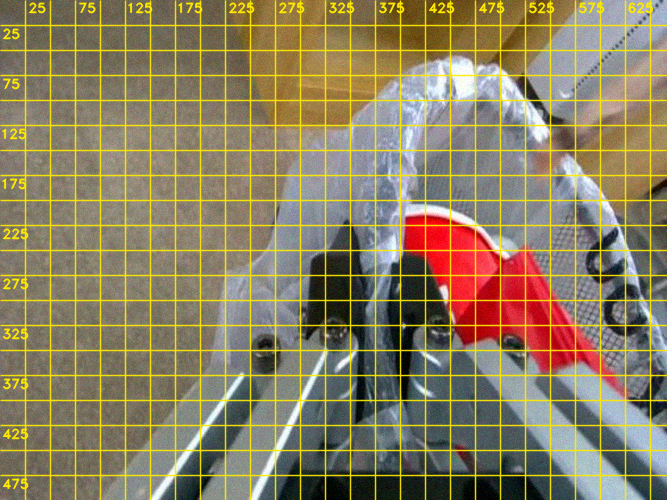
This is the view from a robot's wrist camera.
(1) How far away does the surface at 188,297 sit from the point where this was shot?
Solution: Approx. 458 millimetres
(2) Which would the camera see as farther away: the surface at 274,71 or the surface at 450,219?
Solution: The surface at 274,71
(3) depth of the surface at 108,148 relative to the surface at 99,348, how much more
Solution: Approx. 94 millimetres
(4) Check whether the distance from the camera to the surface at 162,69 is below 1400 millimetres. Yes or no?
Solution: Yes
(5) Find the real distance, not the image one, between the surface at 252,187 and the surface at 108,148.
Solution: Approx. 210 millimetres
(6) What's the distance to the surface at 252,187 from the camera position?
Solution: Approx. 579 millimetres
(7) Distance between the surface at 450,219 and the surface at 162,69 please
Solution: Approx. 583 millimetres
